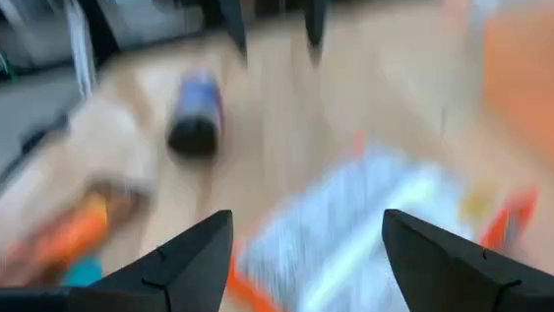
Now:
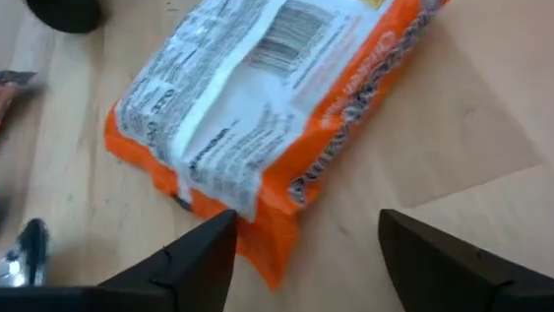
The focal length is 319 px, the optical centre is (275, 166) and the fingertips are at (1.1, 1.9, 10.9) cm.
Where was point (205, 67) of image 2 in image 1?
[332, 248]
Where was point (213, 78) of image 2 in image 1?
[338, 261]
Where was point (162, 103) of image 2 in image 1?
[294, 267]
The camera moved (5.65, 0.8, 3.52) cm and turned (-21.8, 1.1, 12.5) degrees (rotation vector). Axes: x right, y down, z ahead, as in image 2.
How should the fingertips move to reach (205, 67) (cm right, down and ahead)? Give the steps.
Same point in image 1: (332, 248)
Lens distortion: small
Corrected for the turn = (332, 248) rotated by (21.8, -1.1, -12.5) degrees = (328, 112)
Parallax in x = 328 − 205 = 123 px
Pixels from centre = 328 − 275 = 53 px
Depth = (focal length × move right − pixels from centre × move ahead) ÷ parallax = (319 × 5.65 − 53 × 3.52) ÷ 123 = (1802.35 − 186.56) ÷ 123 = 1615.79 ÷ 123 = 13.1 cm
Right of the camera = (x − centre x) × depth ÷ focal length = (205 − 275) × 13.1 ÷ 319 = -2.9 cm
Down from the camera = (y − centre y) × depth ÷ focal length = (67 − 166) × 13.1 ÷ 319 = -4.1 cm
From the fingertips = (right, down, depth) − fingertips = (-2.9, -4.1, 13.1) − (1.1, 1.9, 10.9) = (-4.0, -6.0, 2.2) cm
Between the fingers? no
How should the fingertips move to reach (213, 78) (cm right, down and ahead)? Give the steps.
Same point in image 1: (338, 261)
Lens distortion: small
Corrected for the turn = (338, 261) rotated by (21.8, -1.1, -12.5) degrees = (335, 123)
Parallax in x = 335 − 213 = 122 px
Pixels from centre = 335 − 275 = 60 px
Depth = (focal length × move right − pixels from centre × move ahead) ÷ parallax = (319 × 5.65 − 60 × 3.52) ÷ 122 = (1802.35 − 211.2) ÷ 122 = 1591.15 ÷ 122 = 13.0 cm
Right of the camera = (x − centre x) × depth ÷ focal length = (213 − 275) × 13.0 ÷ 319 = -2.5 cm
Down from the camera = (y − centre y) × depth ÷ focal length = (78 − 166) × 13.0 ÷ 319 = -3.6 cm
From the fingertips = (right, down, depth) − fingertips = (-2.5, -3.6, 13.0) − (1.1, 1.9, 10.9) = (-3.6, -5.5, 2.1) cm
Between the fingers? no
